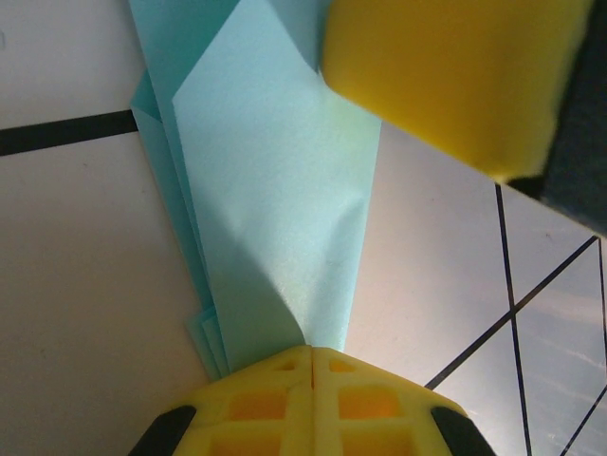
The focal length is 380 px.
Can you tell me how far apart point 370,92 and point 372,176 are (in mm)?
44

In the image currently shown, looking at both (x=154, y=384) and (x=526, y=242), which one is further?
(x=526, y=242)

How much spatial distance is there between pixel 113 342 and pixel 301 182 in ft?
0.166

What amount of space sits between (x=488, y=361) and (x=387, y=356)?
61 mm

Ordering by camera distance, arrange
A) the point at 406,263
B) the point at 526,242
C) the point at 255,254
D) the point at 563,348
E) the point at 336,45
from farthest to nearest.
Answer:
the point at 563,348
the point at 526,242
the point at 406,263
the point at 255,254
the point at 336,45

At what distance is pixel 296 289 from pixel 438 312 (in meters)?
0.062

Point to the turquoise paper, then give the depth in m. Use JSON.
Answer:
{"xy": [275, 190], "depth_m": 0.083}

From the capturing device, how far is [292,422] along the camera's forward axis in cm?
6.0

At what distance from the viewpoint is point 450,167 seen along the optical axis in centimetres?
12.7

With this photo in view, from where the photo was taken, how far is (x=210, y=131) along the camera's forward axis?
74 mm

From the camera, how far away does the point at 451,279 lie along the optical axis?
5.14 inches

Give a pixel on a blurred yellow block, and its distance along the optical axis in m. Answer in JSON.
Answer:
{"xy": [455, 76], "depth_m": 0.048}

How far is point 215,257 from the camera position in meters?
0.079

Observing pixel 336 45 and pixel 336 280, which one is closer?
pixel 336 45

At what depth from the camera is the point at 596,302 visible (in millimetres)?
213

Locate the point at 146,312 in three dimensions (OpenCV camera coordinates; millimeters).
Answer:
(-31, 16, 74)

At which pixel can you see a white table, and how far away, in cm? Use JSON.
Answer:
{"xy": [85, 313], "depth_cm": 6.8}

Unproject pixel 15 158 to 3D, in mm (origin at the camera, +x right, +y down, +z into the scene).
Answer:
(-47, -12, 60)

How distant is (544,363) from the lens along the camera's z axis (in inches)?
7.03

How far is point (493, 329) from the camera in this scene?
5.87 inches
